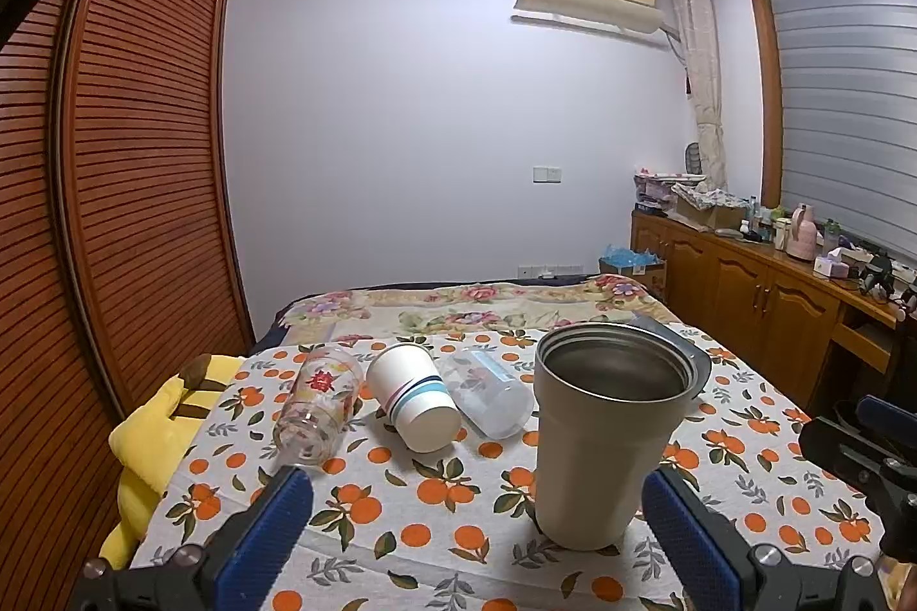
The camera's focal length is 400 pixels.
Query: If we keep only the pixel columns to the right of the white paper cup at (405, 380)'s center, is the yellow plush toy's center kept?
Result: no
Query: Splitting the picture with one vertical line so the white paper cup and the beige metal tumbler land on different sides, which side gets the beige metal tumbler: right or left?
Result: right
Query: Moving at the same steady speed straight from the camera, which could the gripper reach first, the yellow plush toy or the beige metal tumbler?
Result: the beige metal tumbler
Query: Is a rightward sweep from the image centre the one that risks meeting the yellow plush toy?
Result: no
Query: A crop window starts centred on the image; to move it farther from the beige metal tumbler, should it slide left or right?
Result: left
